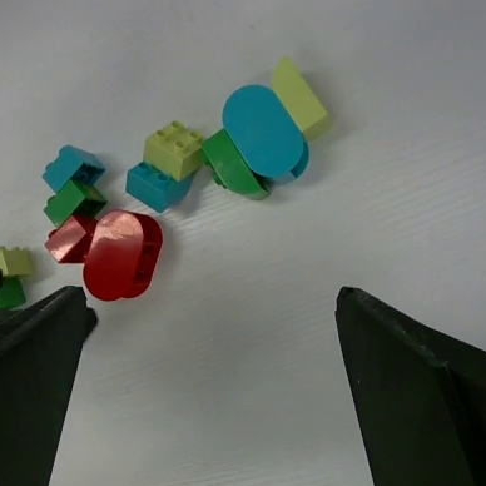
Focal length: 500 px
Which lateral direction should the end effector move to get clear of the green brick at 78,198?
Right

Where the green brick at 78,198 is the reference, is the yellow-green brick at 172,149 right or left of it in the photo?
Right

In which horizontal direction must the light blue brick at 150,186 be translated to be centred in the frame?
Right

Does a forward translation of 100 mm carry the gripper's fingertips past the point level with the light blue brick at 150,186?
No

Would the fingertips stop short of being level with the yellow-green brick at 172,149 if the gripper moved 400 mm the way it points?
No

